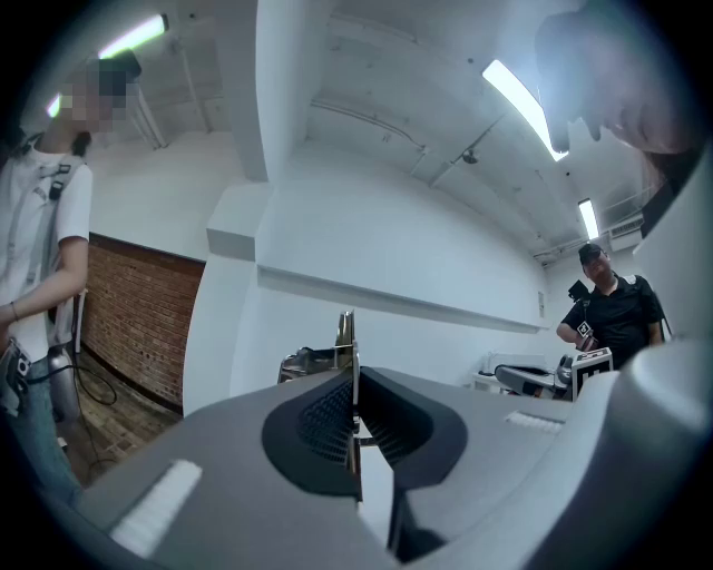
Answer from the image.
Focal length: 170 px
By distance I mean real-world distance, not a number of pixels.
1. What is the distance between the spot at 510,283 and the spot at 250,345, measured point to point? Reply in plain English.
The segment joining the spot at 510,283 and the spot at 250,345 has a length of 342 centimeters.
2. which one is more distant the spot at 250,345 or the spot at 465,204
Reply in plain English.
Checking the spot at 250,345 against the spot at 465,204, the farther from the camera turns out to be the spot at 465,204.
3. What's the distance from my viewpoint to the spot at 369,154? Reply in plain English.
The spot at 369,154 sits 172 centimeters from the camera.
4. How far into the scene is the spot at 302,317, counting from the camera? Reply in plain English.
The picture puts the spot at 302,317 at a depth of 134 centimeters.
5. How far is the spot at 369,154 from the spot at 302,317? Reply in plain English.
The segment joining the spot at 369,154 and the spot at 302,317 has a length of 198 centimeters.
